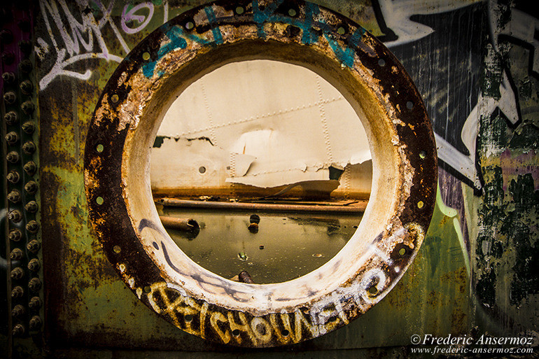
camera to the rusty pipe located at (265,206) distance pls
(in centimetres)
I'd estimate 303 centimetres.

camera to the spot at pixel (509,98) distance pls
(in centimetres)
I'd estimate 135 centimetres.

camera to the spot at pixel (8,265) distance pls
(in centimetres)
I'd estimate 135 centimetres.

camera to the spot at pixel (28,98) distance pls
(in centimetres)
I'd estimate 132 centimetres.

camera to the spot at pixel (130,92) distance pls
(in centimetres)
I'd estimate 123 centimetres.

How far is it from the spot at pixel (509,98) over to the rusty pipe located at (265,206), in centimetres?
Roughly 202 centimetres.

